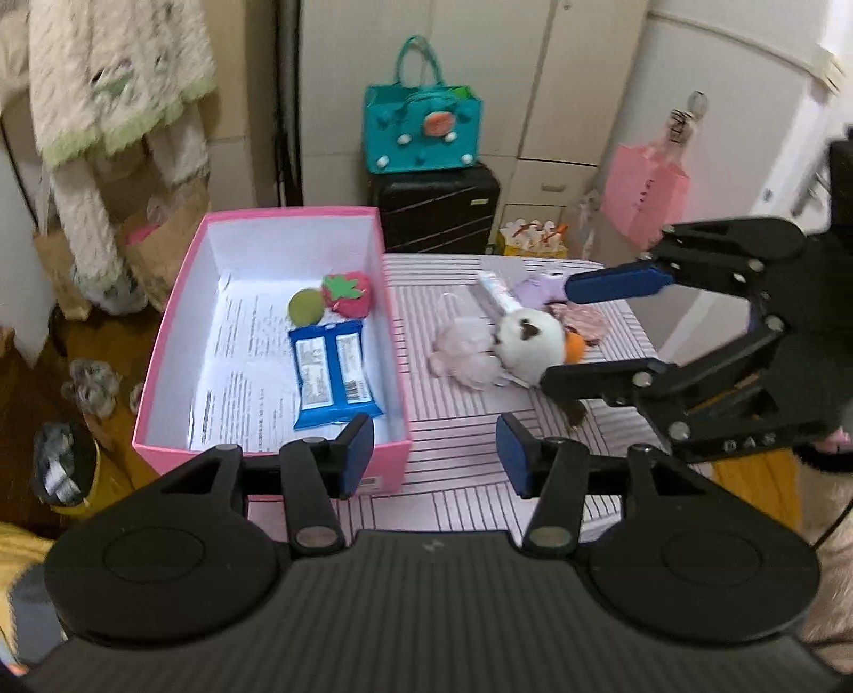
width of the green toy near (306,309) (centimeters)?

About 4.2 centimeters.

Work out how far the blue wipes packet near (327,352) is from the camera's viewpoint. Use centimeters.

About 40.8 centimeters.

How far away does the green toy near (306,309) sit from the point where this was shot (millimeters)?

About 434 millimeters.

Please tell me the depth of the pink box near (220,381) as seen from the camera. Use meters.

About 0.377 meters.

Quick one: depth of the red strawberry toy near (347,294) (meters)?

About 0.446 meters.

